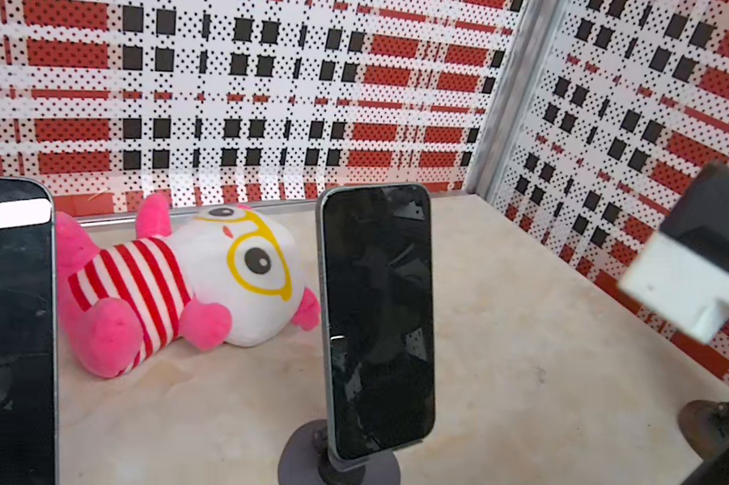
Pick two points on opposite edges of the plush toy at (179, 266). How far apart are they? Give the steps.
Real size ≈ 12.6 cm
Endpoints: (162, 192), (198, 348)
Size in the image = √((198 − 162)² + (348 − 192)²) = 160 px
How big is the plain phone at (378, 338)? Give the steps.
Real size ≈ 14.4 cm
Endpoints: (372, 186), (383, 450)
Size in the image = √((383 − 372)² + (450 − 186)²) = 264 px
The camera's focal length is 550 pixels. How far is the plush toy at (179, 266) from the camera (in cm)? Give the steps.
Depth = focal length × real size ÷ size in the image = 550 × 12.6 ÷ 160 = 43.3 cm
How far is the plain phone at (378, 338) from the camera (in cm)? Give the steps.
Depth = focal length × real size ÷ size in the image = 550 × 14.4 ÷ 264 = 30.0 cm
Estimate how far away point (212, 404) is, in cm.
39.4
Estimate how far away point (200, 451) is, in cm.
36.2
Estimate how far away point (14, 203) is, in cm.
24.0
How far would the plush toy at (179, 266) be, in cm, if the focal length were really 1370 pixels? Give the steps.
Depth = focal length × real size ÷ size in the image = 1370 × 12.6 ÷ 160 = 107.9 cm
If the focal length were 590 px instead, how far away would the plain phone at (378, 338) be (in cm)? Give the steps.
Depth = focal length × real size ÷ size in the image = 590 × 14.4 ÷ 264 = 32.2 cm
